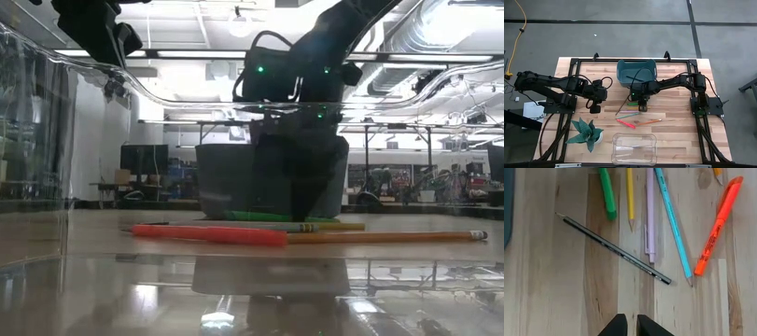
Query: What is the lateral distance, with direction, from the gripper tips to the dark pencil @ (612, 249), in mm? A rough figure will do. Count right as positive.
Result: -13
Query: How deep is the dark pencil @ (612, 249) relative to the fingertips, in the gripper's pointing direction, in mm? A rough figure will do.
Result: 192
